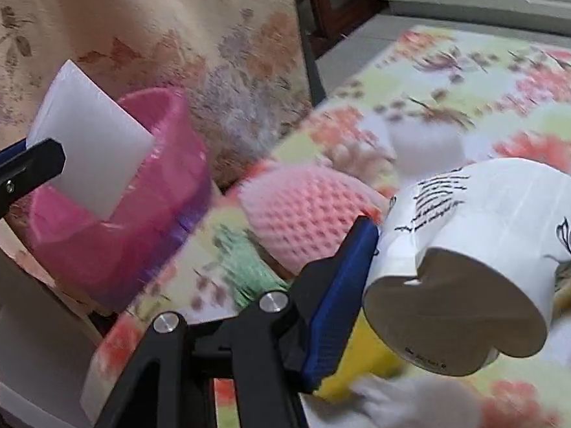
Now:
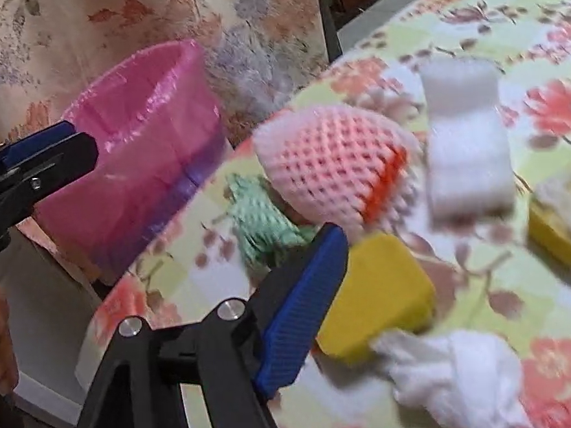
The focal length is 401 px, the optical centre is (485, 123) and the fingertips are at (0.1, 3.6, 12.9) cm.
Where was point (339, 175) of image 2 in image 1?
[318, 236]
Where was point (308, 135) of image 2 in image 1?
[288, 197]
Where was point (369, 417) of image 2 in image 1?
out of view
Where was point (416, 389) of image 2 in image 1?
[390, 424]
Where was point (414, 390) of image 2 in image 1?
[388, 425]
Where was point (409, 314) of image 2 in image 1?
[381, 361]
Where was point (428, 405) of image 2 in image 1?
out of view
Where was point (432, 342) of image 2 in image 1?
[402, 386]
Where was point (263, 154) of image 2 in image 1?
[249, 211]
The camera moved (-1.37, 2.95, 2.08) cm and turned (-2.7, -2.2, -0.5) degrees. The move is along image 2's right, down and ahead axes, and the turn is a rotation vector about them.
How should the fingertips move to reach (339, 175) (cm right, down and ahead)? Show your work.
Same point in image 1: (318, 236)
Lens distortion: too large to triangulate
Depth: about 21.4 cm
Right of the camera: about -8.2 cm
Down from the camera: about 2.9 cm
From the fingertips = (right, down, depth) - fingertips = (-8.2, 2.9, 21.4) - (0.1, 3.6, 12.9) = (-8.3, -0.7, 8.5) cm
If I closed now, would that point be between the fingertips? no
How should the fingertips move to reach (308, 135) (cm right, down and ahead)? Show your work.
Same point in image 1: (288, 197)
Lens distortion: too large to triangulate
Depth: about 23.1 cm
Right of the camera: about -11.0 cm
Down from the camera: about 0.7 cm
From the fingertips = (right, down, depth) - fingertips = (-11.0, 0.7, 23.1) - (0.1, 3.6, 12.9) = (-11.1, -2.9, 10.2) cm
If I closed now, would that point be between the fingertips? no
